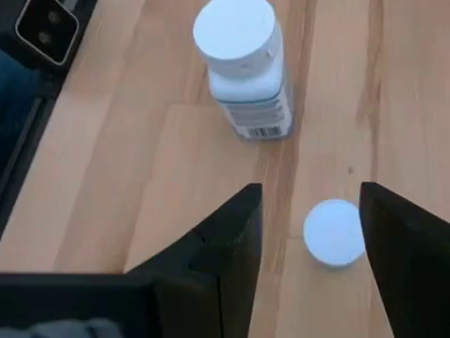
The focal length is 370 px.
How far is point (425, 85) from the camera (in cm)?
23.2
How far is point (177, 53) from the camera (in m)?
0.273
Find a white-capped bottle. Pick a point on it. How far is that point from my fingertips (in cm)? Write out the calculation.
Where the fingertips would meet: pixel (310, 195), depth ≈ 10.9 cm
White-capped bottle: pixel (239, 37), depth ≈ 16.7 cm
Ahead = object depth - fingertip depth = 16.7 - 10.9 = 5.8 cm
Right of the fingertips ≈ -2.6 cm
Down from the fingertips ≈ -6.1 cm
Total distance = sqrt(ahead^2 + right^2 + down^2) = sqrt(5.8^2 + (-2.6)^2 + (-6.1)^2) = 8.8 cm
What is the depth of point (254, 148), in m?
0.234
